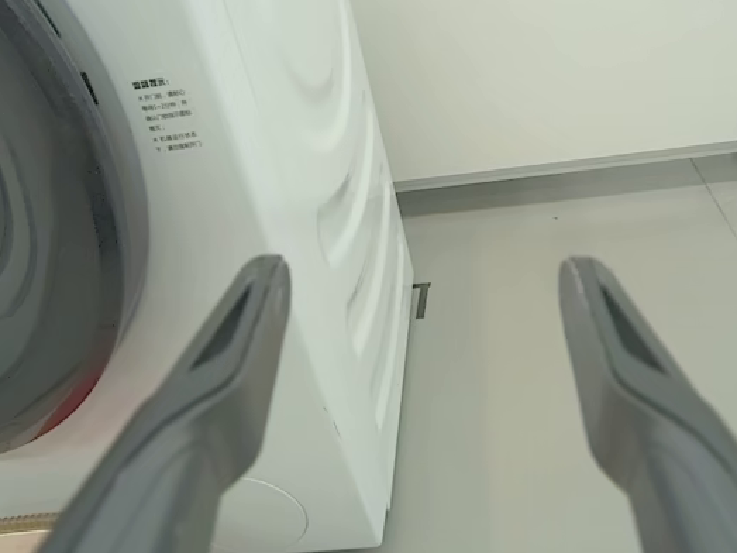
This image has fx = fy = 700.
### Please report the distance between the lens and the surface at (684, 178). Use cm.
98.9

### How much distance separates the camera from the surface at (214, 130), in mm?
383

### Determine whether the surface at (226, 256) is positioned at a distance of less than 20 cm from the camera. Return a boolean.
False

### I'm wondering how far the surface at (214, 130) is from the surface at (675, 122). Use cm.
69.0

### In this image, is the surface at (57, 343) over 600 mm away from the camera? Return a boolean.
False

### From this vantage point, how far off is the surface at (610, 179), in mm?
1051

